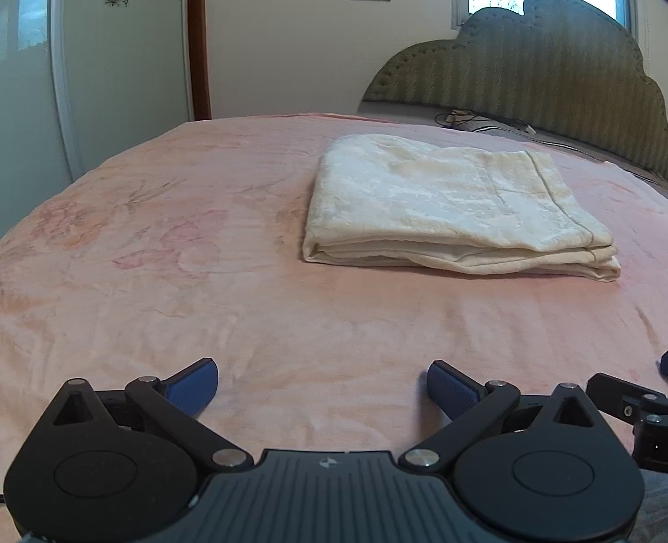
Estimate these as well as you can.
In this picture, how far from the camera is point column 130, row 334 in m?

0.158 metres.

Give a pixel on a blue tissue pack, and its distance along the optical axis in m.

Blue tissue pack not found.

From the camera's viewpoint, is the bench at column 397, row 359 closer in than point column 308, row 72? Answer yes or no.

Can't see any bench.

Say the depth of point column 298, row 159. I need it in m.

0.404 metres.

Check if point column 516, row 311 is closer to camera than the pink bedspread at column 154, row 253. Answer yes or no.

Yes.

